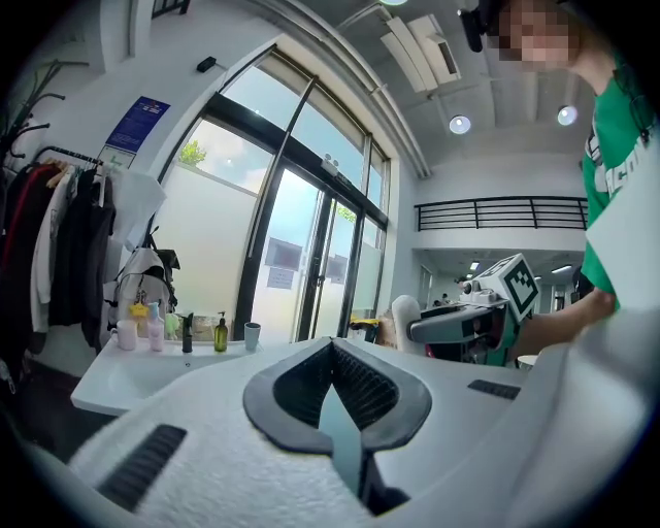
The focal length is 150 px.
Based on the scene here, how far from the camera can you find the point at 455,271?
4.401 metres

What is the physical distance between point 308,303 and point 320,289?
0.237 meters

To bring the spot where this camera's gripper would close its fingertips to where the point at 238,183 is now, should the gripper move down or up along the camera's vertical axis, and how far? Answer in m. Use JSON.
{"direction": "up", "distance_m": 0.832}

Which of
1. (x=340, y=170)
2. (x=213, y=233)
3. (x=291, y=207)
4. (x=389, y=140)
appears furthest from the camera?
(x=389, y=140)

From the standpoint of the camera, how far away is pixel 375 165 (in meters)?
3.260

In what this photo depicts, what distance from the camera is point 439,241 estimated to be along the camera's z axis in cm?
332.9

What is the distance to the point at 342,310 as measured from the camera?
238.3 cm

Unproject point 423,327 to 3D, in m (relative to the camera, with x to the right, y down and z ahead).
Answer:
(0.107, 0.076, 0.154)

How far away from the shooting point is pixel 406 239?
347.4cm

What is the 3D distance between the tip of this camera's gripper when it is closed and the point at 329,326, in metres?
2.276

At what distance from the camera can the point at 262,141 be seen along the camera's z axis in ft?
4.524

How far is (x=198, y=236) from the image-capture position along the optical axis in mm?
1107

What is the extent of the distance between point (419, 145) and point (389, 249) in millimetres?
2947

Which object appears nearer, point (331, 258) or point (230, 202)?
point (230, 202)

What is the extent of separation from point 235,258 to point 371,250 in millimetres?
2337

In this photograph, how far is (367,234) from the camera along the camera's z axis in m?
2.891

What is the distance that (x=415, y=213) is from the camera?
3958mm

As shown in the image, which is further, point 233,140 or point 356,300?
point 356,300

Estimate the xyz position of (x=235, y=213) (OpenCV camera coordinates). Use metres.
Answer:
(-0.898, -0.455, 1.331)

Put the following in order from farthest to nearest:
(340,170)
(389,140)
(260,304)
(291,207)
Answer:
(389,140)
(340,170)
(291,207)
(260,304)

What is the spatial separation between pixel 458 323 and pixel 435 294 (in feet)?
19.325

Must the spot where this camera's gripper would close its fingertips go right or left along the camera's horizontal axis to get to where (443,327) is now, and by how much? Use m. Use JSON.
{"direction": "right", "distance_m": 0.118}

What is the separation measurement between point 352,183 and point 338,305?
2085mm

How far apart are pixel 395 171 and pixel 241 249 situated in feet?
12.522

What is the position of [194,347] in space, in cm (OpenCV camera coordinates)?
(-59.5, 38.0, 50.7)

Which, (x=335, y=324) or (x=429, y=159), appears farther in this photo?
(x=429, y=159)

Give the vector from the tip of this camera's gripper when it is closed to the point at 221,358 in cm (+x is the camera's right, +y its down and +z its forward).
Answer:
(-47.3, 36.6, 41.7)
